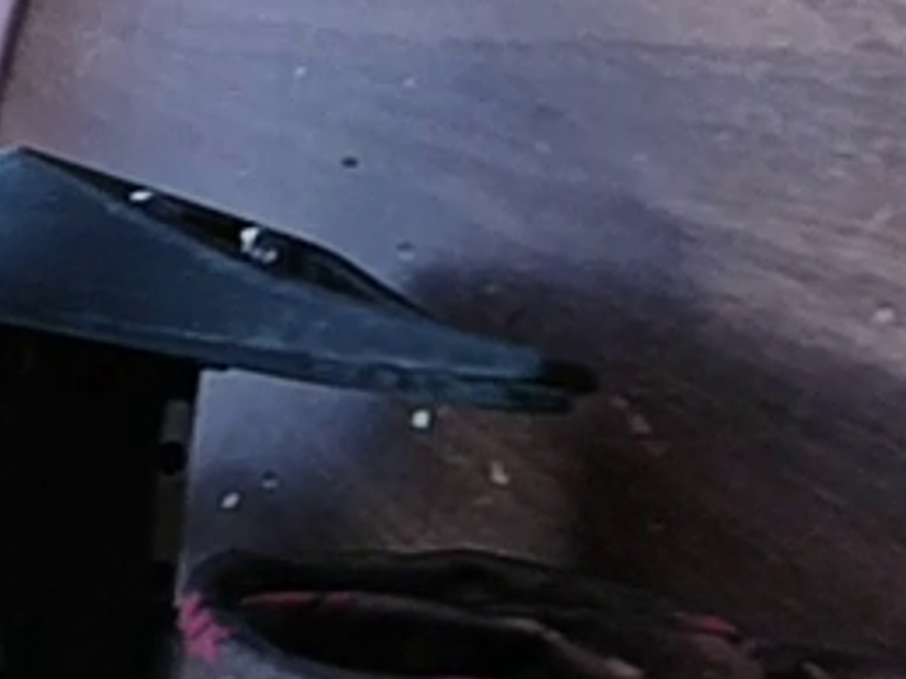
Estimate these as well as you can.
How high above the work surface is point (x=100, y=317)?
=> It's 58 millimeters up.
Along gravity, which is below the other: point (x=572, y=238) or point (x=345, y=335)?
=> Point (x=572, y=238) is lower.
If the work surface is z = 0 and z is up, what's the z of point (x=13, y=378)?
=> It's 62 millimeters up.
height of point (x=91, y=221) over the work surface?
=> It's 60 millimeters up.
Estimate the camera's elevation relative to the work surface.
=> It's 98 millimeters up.
